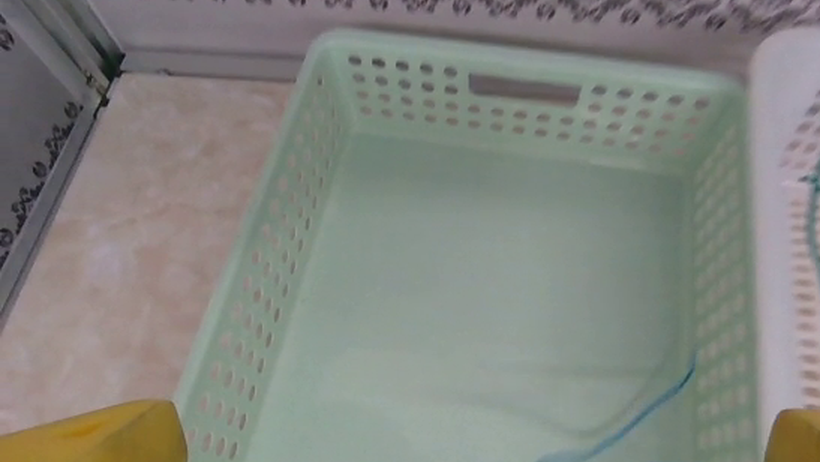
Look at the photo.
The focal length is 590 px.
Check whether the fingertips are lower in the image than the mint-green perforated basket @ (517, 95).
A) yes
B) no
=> A) yes
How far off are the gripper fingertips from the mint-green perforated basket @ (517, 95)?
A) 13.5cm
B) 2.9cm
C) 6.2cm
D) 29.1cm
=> D) 29.1cm
